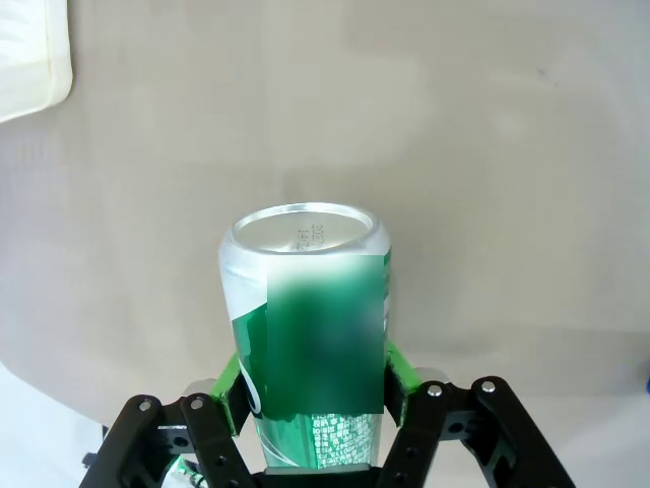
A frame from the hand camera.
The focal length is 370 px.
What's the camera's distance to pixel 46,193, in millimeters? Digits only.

191

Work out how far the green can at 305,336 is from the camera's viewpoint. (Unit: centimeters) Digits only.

10

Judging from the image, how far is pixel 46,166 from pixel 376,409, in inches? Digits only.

9

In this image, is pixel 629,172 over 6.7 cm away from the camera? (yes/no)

Yes.

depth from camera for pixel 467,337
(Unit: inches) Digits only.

7

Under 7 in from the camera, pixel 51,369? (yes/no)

No.

